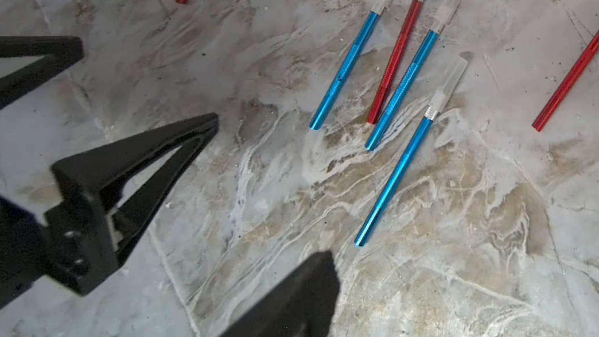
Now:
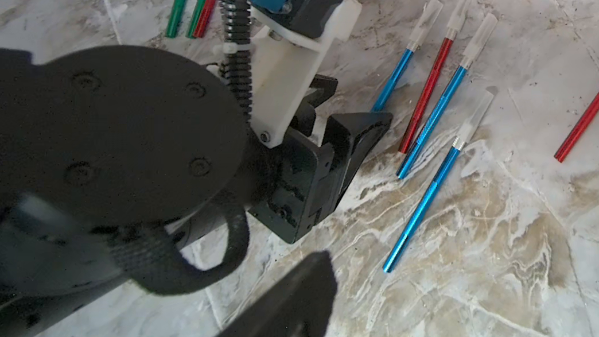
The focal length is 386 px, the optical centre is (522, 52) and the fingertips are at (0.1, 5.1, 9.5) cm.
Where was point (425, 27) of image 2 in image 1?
out of view
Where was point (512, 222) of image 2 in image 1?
[489, 192]
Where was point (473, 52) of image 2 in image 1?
[445, 15]
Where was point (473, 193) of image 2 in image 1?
[447, 164]
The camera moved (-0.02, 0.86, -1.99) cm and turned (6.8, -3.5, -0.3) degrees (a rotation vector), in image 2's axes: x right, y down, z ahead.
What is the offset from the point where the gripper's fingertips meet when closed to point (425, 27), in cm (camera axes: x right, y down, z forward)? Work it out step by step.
Same point in image 1: out of view, so can't triangulate
Depth by eye ~ 33.7 cm
Right of the camera ~ -8.5 cm
Down from the camera ~ -2.0 cm
From the fingertips = (right, down, depth) - fingertips = (-8.5, -2.0, 33.7) - (0.1, 5.1, 9.5) = (-8.6, -7.1, 24.2) cm
Between the fingers? no
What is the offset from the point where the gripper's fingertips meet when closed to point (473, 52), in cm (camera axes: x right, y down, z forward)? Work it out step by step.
Same point in image 1: (445, 15)
Lens distortion: small
Corrected for the turn = (445, 15) rotated by (-6.8, 3.5, 0.3) degrees = (470, 61)
Parallax in y = 61 - 52 = 9 px, too small to triangulate
Depth by eye ~ 32.0 cm
Right of the camera = (x - centre x) * depth / focal length = (473 - 522) * 32.0 / 386 = -4.1 cm
Down from the camera = (y - centre y) * depth / focal length = (52 - 52) * 32.0 / 386 = 0.0 cm
From the fingertips = (right, down, depth) - fingertips = (-4.1, 0.0, 32.0) - (0.1, 5.1, 9.5) = (-4.2, -5.1, 22.5) cm
Between the fingers? no
